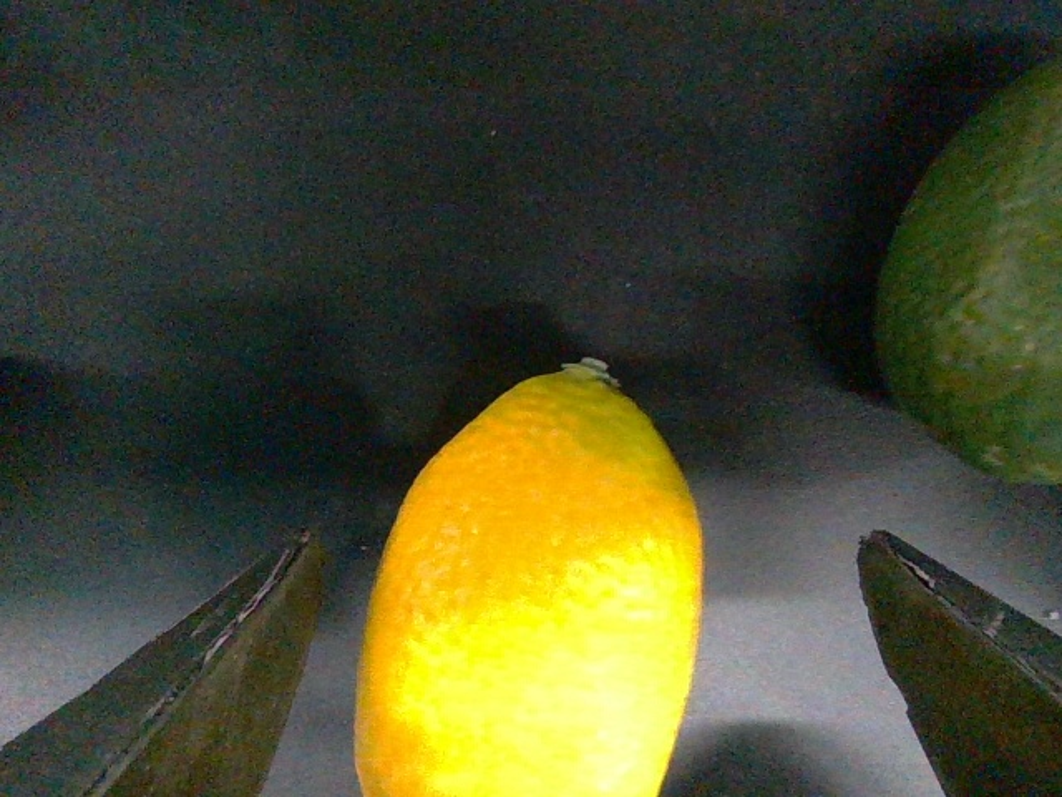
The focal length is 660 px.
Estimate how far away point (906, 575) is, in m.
0.089
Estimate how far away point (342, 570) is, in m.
0.126
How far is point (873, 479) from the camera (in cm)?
13.2
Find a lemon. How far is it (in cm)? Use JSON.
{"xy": [528, 655], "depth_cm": 8.0}
